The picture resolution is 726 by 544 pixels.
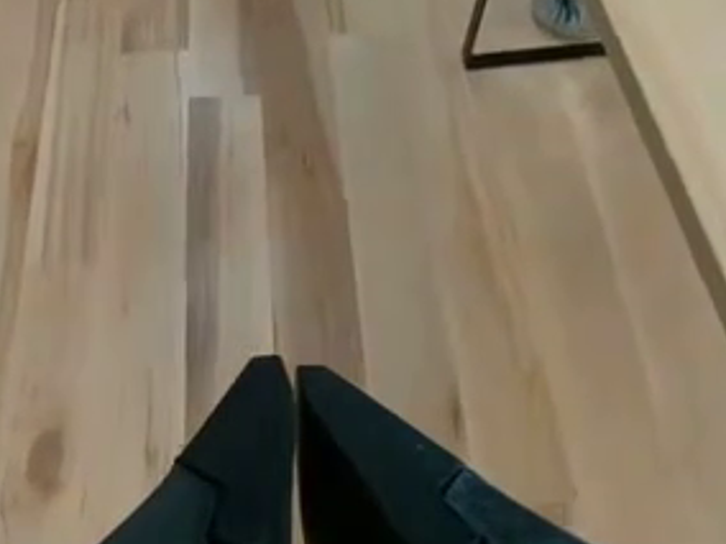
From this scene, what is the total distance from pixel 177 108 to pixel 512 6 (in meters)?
0.23

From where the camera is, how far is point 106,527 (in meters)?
0.36

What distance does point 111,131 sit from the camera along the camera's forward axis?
475 millimetres

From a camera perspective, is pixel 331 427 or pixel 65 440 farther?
pixel 65 440

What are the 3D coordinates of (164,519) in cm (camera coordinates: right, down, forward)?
(-1.5, 1.9, 6.3)

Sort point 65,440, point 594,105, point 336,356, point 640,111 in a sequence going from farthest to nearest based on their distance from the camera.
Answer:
point 594,105
point 336,356
point 65,440
point 640,111

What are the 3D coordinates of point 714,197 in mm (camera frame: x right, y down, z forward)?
(115, -25, 296)

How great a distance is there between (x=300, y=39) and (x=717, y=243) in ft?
1.03

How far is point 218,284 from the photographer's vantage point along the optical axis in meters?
0.43

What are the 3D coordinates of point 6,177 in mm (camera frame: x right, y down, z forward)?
(-205, -55, 452)

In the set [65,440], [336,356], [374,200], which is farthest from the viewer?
[374,200]

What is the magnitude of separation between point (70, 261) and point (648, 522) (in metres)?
0.31

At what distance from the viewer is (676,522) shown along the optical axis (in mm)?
391

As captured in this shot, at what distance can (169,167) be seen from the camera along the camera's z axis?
18.34 inches

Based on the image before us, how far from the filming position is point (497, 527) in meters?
0.07

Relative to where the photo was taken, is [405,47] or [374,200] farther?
[405,47]

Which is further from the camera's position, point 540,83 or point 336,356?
point 540,83

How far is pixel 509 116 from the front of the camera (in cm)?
50.3

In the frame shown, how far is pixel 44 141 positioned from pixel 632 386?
1.128 ft

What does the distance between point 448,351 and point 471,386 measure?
0.02 meters

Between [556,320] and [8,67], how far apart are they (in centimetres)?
35.8

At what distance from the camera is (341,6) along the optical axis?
1.774 feet

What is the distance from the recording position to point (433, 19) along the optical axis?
54.0 cm
